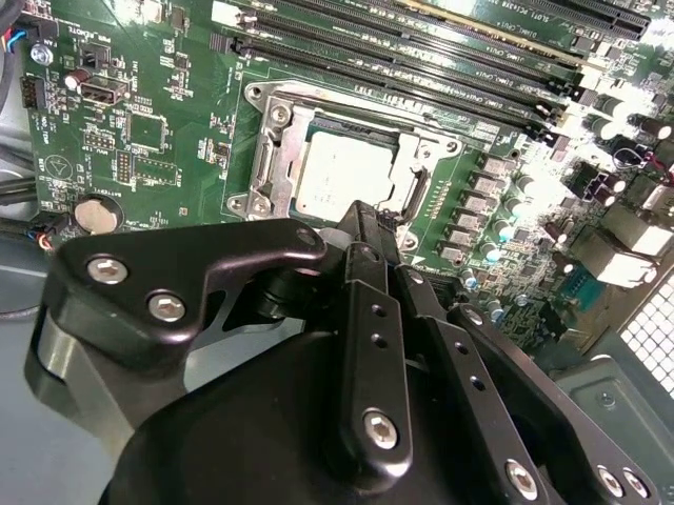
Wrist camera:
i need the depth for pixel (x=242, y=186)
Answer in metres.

I'd estimate 0.207 m.

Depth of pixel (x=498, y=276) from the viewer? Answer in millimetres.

Depth: 243 mm.

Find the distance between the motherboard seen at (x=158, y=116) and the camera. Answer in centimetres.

Estimated at 18.7 cm.

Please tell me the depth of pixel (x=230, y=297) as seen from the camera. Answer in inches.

Estimated at 3.8 in.

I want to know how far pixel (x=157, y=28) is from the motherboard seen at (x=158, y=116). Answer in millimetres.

My estimate is 36 mm.

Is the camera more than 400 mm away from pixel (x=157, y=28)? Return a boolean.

False

